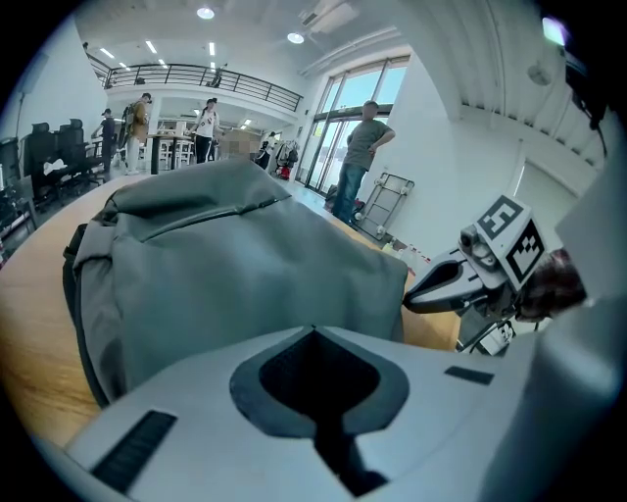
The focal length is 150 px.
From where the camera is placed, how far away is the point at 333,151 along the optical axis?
3.853m

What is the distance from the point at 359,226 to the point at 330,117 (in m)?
3.817

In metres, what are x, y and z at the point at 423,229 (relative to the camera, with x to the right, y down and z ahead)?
(1.754, -0.346, 1.994)

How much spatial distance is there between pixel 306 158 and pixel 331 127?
1401 mm

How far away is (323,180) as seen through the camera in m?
4.278

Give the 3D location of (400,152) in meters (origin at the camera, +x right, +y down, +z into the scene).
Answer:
(1.572, -1.778, 2.120)

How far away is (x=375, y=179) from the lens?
8.132 ft

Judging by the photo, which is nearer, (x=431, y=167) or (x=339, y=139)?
(x=431, y=167)

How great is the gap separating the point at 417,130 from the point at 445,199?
4.355 feet

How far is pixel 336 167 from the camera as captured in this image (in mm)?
3841

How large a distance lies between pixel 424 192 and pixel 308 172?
12.779 ft

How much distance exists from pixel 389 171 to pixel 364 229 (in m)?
1.192

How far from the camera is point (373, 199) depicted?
8.368 feet

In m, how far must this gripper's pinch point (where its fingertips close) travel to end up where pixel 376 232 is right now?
2.641

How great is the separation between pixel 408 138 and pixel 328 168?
2.470 metres

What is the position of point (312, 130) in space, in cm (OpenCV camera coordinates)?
(-0.3, -439.4, 449.0)

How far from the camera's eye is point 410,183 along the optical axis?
2.020m

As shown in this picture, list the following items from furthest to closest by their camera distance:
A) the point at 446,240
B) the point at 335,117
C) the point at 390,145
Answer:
the point at 335,117 → the point at 390,145 → the point at 446,240

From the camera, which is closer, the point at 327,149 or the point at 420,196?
the point at 420,196

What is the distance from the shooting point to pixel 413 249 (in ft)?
6.905

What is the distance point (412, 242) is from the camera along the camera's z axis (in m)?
2.142

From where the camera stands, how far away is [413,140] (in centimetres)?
189.7

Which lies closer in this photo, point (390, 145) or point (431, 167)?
point (431, 167)

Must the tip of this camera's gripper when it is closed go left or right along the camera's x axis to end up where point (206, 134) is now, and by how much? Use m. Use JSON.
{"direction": "left", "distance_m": 1.903}

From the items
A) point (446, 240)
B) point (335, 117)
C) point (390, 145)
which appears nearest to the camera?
point (446, 240)

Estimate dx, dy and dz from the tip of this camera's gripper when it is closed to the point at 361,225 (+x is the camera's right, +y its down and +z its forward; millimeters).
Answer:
(946, -549, 2616)
